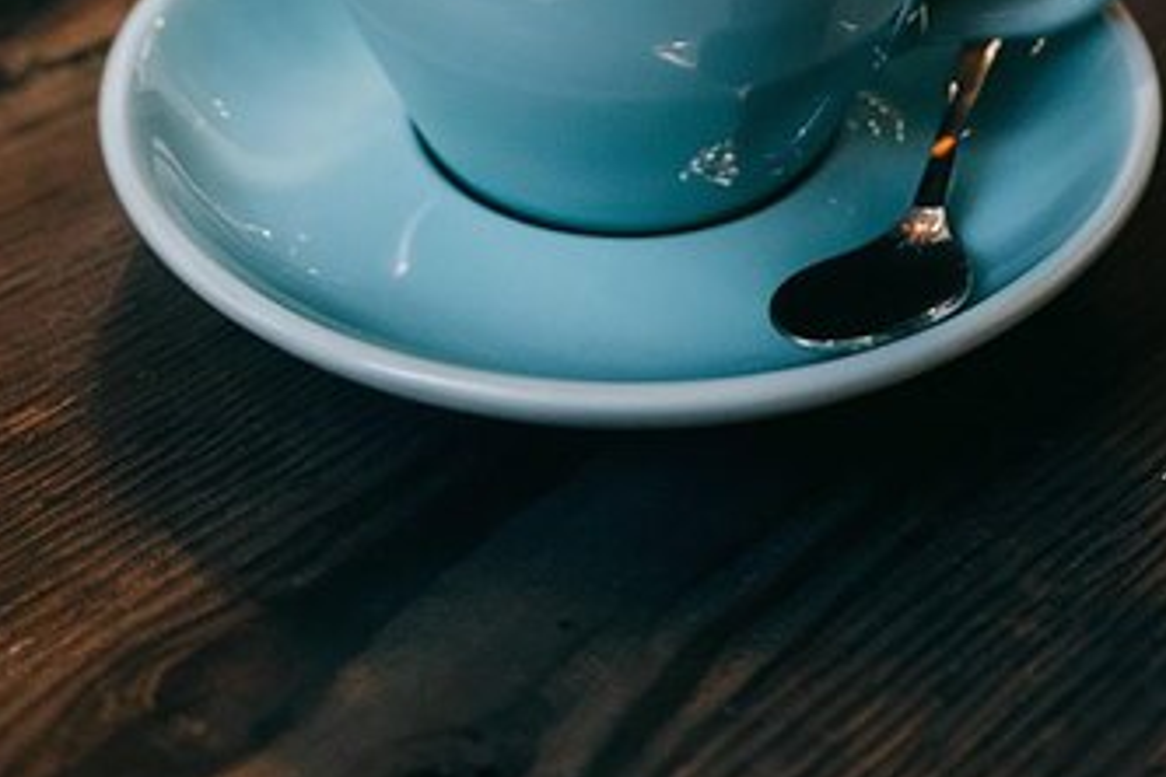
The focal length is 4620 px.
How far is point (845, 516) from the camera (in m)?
0.606
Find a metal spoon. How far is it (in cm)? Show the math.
Pixel: (898, 253)
Endpoints: (831, 348), (1003, 40)
Span in pixels = sqrt((1003 - 831)^2 + (348 - 40)^2) = 353 px
Physical span ≈ 4.8 cm
Distance = focal length * physical span / span in pixels = 4620 * 4.8 / 353 = 62.8 cm
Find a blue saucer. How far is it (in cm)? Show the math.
Pixel: (530, 299)
Endpoints: (110, 173), (1108, 236)
Span in pixels = sqrt((1108 - 110)^2 + (236 - 173)^2) = 1000 px
Physical span ≈ 14.1 cm
Distance = focal length * physical span / span in pixels = 4620 * 14.1 / 1000 = 65.1 cm
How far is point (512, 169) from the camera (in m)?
0.653
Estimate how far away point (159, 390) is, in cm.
62.9
